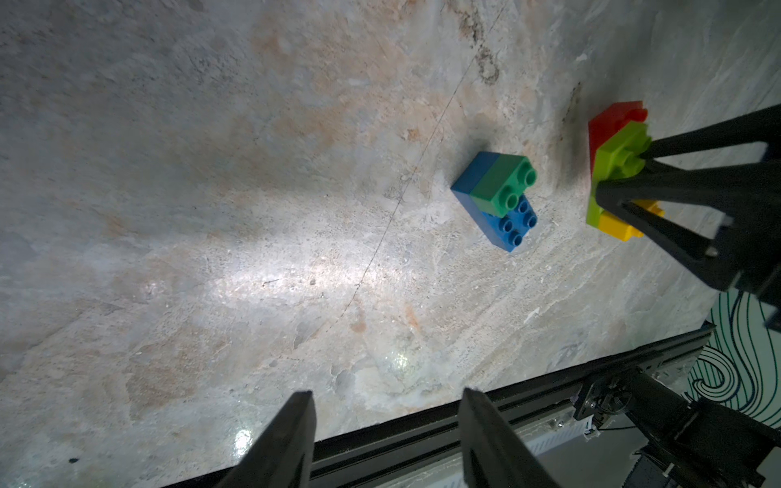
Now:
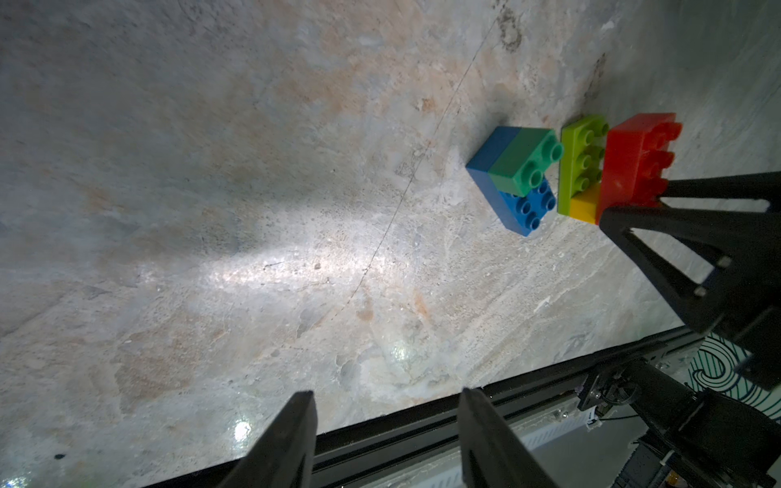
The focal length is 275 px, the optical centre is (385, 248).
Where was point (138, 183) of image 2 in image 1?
[151, 211]
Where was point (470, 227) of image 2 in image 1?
[457, 244]
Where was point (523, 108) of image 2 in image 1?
[503, 134]
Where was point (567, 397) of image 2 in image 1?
[562, 406]
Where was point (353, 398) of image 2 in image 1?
[348, 406]
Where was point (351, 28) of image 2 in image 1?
[341, 71]
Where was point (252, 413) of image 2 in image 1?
[251, 421]
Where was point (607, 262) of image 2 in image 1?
[596, 274]
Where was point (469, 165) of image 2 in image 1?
[453, 187]
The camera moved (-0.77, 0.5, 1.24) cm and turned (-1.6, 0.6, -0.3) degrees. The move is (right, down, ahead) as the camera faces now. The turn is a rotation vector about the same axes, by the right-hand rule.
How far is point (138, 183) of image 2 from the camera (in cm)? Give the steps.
Same point in image 1: (151, 211)
Lens distortion: small
Without the rotation = (151, 211) rotated by (1.6, -0.6, 0.3) degrees = (145, 202)
Disparity in y = 202 - 183 = 19 px
Pixels from centre = 202 - 248 = -46 px
Depth = (focal length · move down - pixels from centre · move ahead) / disparity = (275 · 0.5 - (-46) · 1.24) / 19 = (137.5 - (-57.04)) / 19 = 194.54 / 19 = 10.2 cm
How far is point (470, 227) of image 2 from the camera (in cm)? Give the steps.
Same point in image 1: (457, 244)
Lens distortion: small
Without the rotation = (457, 244) rotated by (1.6, -0.6, 0.3) degrees = (454, 237)
Disparity in x = 454 - 470 = -16 px
Pixels from centre = 454 - 385 = 69 px
Depth = (focal length · move right - pixels from centre · move ahead) / disparity = (275 · (-0.77) - 69 · 1.24) / (-16) = (-211.75 - 85.56) / (-16) = -297.31 / (-16) = 18.6 cm
